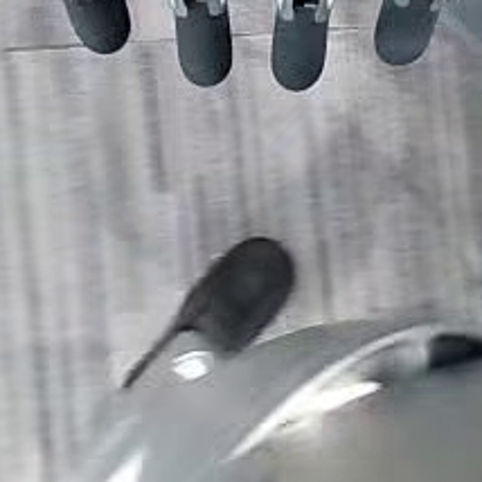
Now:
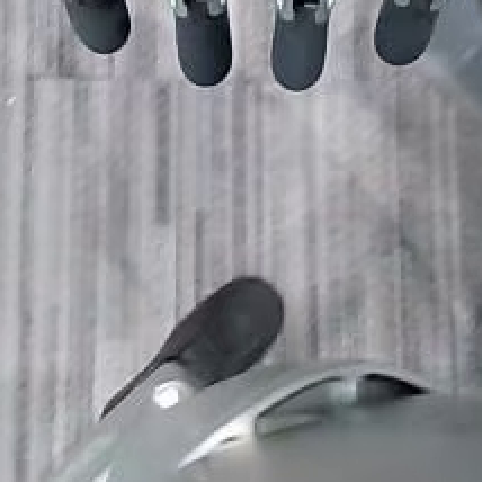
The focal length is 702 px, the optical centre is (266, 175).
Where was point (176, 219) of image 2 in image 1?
[176, 185]
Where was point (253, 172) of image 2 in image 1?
[249, 129]
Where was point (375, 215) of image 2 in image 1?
[378, 163]
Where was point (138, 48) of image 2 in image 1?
hidden
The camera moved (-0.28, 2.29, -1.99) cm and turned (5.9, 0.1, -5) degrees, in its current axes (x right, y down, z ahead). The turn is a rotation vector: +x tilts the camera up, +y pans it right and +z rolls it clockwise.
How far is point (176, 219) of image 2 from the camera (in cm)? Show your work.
Same point in image 1: (176, 185)
Lens distortion: small
Corrected for the turn = (176, 185) rotated by (-5.9, -0.1, 5) degrees = (170, 250)
Parallax in y = 250 - 219 = 31 px
Pixels from centre = 250 - 175 = 75 px
Depth = (focal length × move down - pixels from centre × move ahead) / parallax = (702 × 2.29 - 75 × (-1.99)) / 31 = (1607.58 - (-149.25)) / 31 = 1756.83 / 31 = 56.7 cm
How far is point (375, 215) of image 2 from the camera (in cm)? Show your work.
Same point in image 1: (378, 163)
Lens distortion: small
Corrected for the turn = (378, 163) rotated by (-5.9, -0.1, 5) degrees = (375, 245)
Parallax in y = 245 - 215 = 30 px
Pixels from centre = 245 - 175 = 70 px
Depth = (focal length × move down - pixels from centre × move ahead) / parallax = (702 × 2.29 - 70 × (-1.99)) / 30 = (1607.58 - (-139.3)) / 30 = 1746.88 / 30 = 58.2 cm
